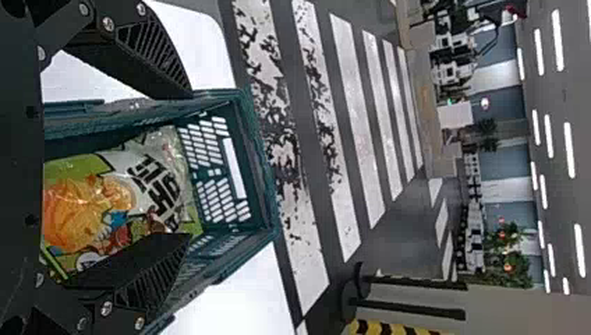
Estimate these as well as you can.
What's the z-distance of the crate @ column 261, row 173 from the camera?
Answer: About 395 mm from the camera.
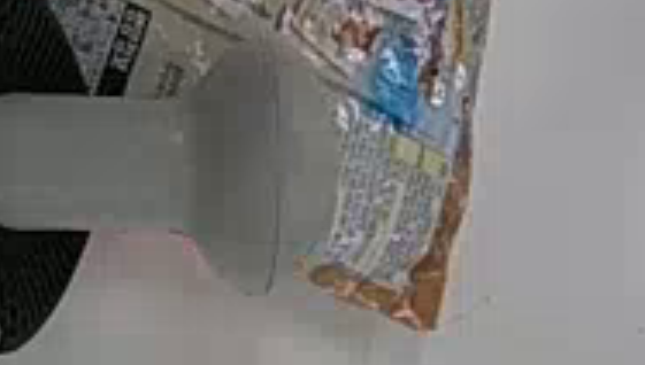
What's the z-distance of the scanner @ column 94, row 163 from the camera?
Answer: About 182 mm from the camera.
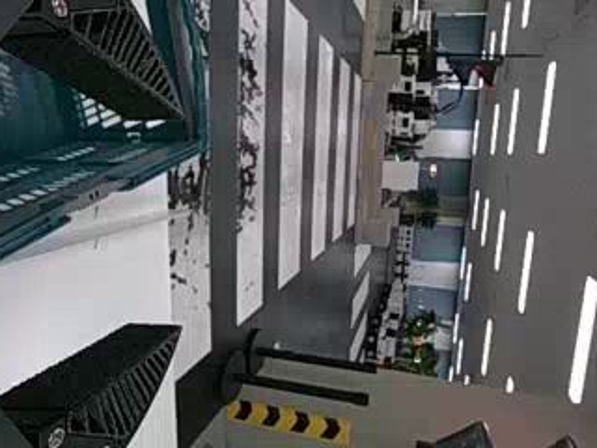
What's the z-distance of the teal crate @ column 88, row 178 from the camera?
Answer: About 321 mm from the camera.
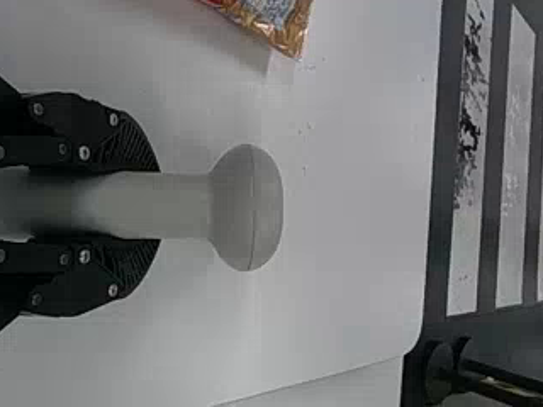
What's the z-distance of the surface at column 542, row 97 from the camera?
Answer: About 3187 mm from the camera.
